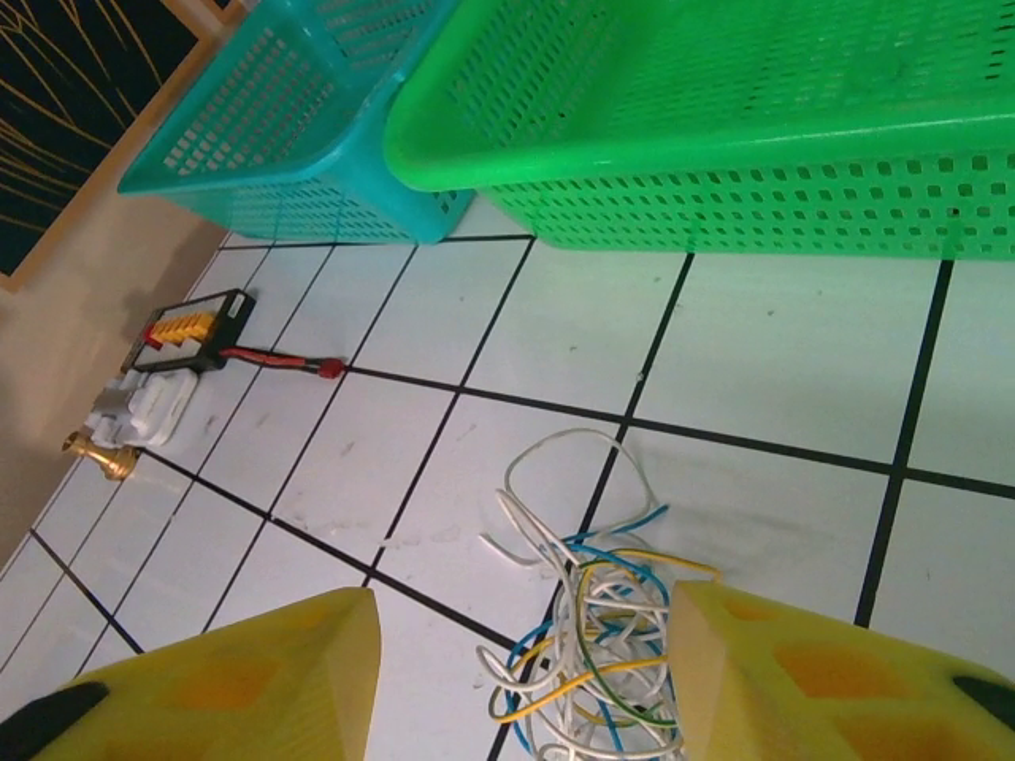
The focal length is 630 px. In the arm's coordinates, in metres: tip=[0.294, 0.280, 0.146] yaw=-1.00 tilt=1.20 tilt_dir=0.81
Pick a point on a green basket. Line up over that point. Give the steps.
Green basket: pixel (741, 157)
Where the gripper would land: (759, 742)
Error right in the image ≈ 0.053 m (measured parallel to the ground, though from here the point appears left of the landing spot)
Error up in the image ≈ 0.124 m
Image right, in the arm's axes = (cos(yaw), sin(yaw)) = (cos(-1.00), sin(-1.00)) = (0.540, -0.841)
Image up, in the arm's axes = (-sin(yaw), cos(yaw)) = (0.841, 0.540)
Move = error right × image right + error up × image up = 0.053 × (0.540, -0.841) + 0.124 × (0.841, 0.540) = (0.133, 0.022) m
Goal = tip + move = (0.294, 0.280) + (0.133, 0.022) = (0.427, 0.302) m
Length of the move = √(0.133² + 0.022²) = 0.135 m
Lined up to begin with (within 0.02 m)? 0.135 ≥ 0.02, so no
